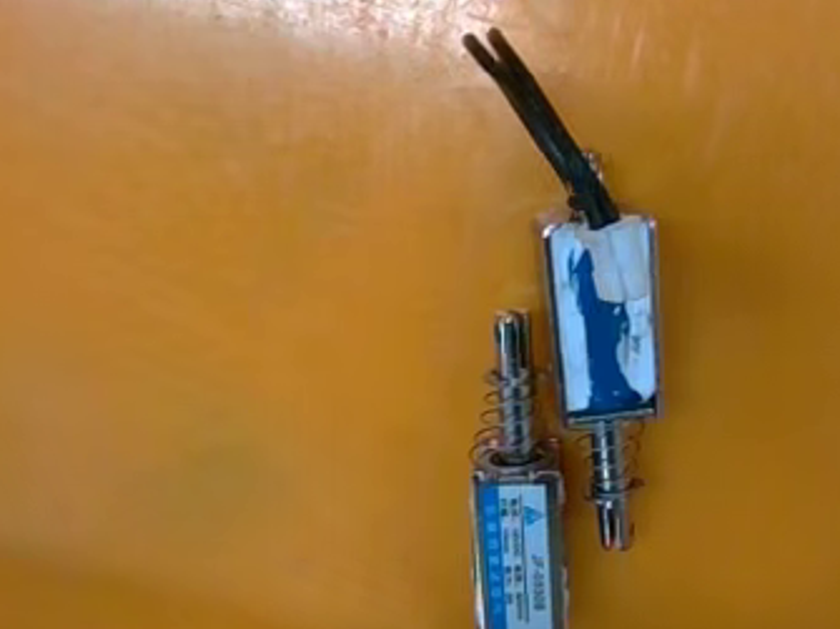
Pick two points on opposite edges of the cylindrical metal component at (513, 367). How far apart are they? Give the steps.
Actual span ≈ 2.3 cm
Endpoints: (512, 311), (517, 461)
Span in the image = √((517 - 512)² + (461 - 311)²) = 150 px
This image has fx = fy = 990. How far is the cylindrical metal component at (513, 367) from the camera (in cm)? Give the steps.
Depth = focal length × actual span / span in the image = 990 × 2.3 / 150 = 15.2 cm
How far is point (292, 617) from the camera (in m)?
0.17
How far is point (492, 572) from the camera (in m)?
0.15
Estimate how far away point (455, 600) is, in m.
0.17
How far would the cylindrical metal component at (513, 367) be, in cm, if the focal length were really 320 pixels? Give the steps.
Depth = focal length × actual span / span in the image = 320 × 2.3 / 150 = 4.9 cm
